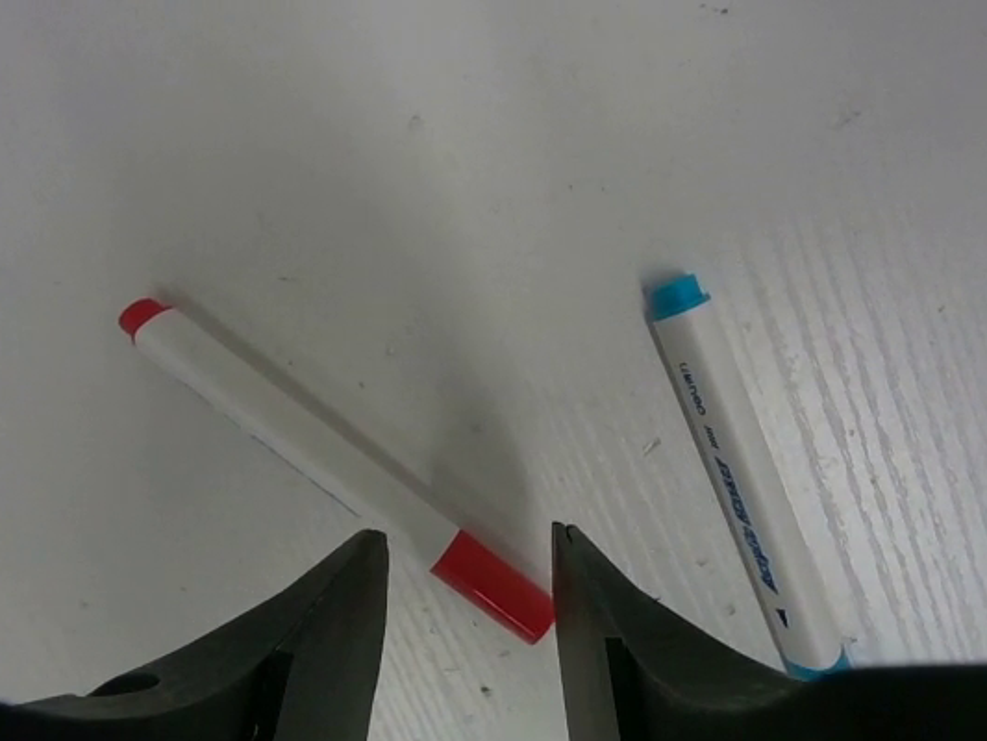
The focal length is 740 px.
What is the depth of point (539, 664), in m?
0.180
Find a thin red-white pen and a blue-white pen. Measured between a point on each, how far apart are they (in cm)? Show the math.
Thin red-white pen: pixel (315, 454), depth ≈ 17.4 cm
Blue-white pen: pixel (739, 475), depth ≈ 16.1 cm
Difference across the image ≈ 9.7 cm
Depth difference = 17.4 - 16.1 = 1.3 cm
Total distance = √(difference across the image² + depth difference²) = √(9.7² + 1.3²) = 9.8 cm
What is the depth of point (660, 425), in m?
0.166
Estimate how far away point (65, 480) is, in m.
0.185
